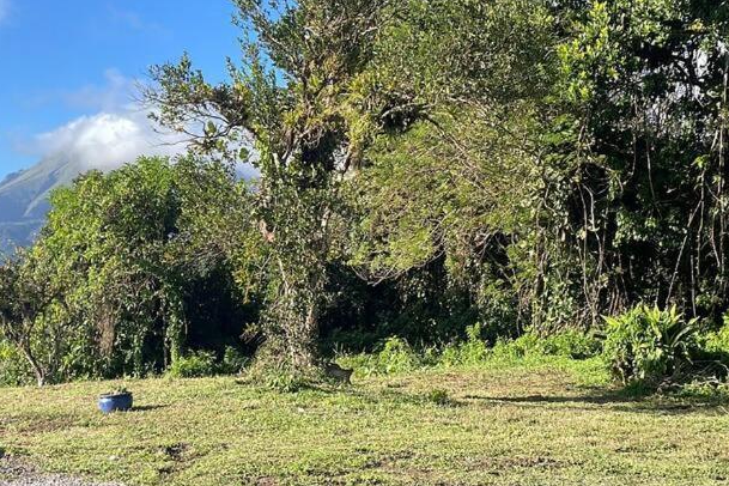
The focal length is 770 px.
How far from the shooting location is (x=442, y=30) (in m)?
9.23

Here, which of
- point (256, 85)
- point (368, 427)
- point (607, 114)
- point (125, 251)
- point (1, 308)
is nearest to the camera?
point (368, 427)

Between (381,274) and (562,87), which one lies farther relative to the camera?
(381,274)

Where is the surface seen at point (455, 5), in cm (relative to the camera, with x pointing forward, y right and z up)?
(962, 111, 293)

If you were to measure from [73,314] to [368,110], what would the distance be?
397 inches

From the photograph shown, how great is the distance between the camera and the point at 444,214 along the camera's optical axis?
1277 cm

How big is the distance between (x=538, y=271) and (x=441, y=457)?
716 centimetres

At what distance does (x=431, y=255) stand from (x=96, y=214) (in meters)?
8.88

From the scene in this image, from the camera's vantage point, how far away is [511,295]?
1405cm

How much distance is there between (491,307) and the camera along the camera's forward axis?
47.5 ft

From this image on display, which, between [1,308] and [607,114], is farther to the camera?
[1,308]

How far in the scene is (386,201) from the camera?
503 inches

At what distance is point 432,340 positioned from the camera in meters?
15.5

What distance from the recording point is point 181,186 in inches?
394

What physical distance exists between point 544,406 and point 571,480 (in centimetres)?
336

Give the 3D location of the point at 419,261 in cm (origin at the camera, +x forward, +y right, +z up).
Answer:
(1364, 96, -33)

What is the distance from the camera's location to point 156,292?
57.5 ft

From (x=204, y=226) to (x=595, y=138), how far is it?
6.04 meters

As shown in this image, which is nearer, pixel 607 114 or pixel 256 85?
pixel 256 85

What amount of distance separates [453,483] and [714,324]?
8051mm

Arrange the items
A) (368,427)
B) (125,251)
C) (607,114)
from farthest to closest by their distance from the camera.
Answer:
(125,251) > (607,114) > (368,427)

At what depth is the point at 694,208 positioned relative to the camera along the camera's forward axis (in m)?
11.9

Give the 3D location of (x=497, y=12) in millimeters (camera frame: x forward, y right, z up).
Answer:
(9539, 1607, 2805)
